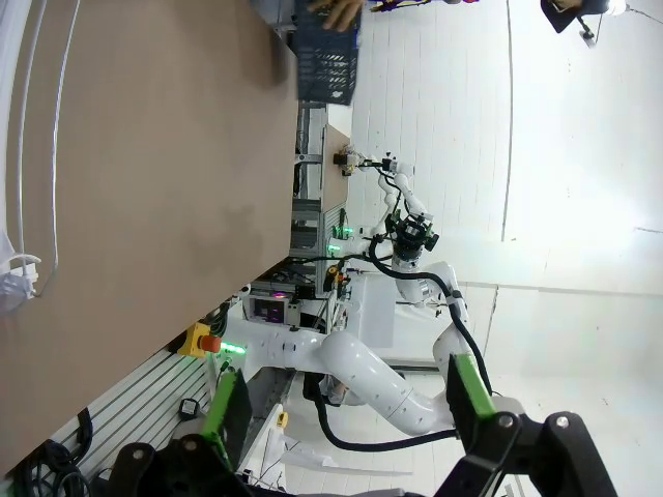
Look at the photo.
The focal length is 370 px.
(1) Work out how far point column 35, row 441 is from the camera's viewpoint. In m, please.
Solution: Roughly 0.246 m from the viewpoint.
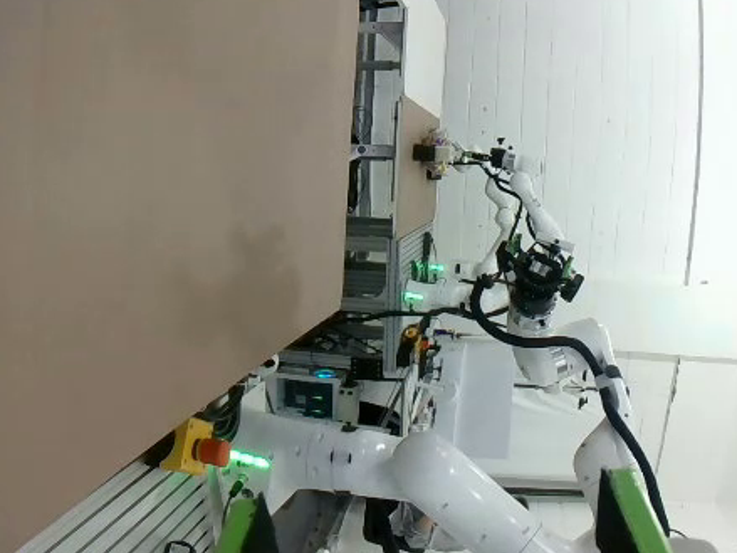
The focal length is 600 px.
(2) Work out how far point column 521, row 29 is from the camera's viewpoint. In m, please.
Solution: Roughly 4.245 m from the viewpoint.
